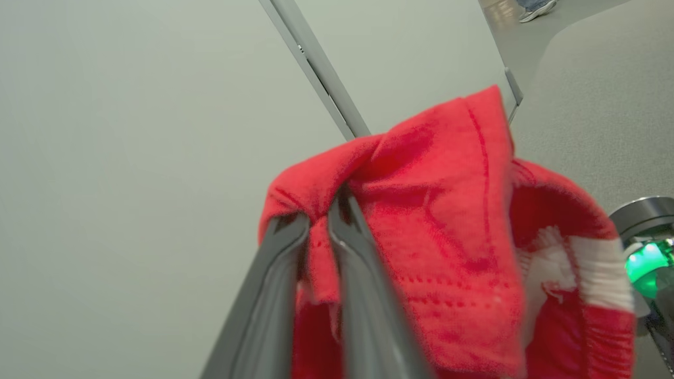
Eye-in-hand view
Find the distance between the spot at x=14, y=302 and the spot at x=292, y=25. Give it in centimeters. 61.2 cm
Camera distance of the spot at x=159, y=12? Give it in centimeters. 43.3 cm
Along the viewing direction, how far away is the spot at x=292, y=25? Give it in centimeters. 61.3 cm
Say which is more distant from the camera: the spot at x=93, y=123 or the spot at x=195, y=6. the spot at x=195, y=6
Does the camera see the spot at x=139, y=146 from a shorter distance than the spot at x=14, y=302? no
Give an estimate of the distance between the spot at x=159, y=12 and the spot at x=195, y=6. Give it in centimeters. 6.2 cm
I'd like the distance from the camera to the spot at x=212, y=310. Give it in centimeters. 49.0 cm
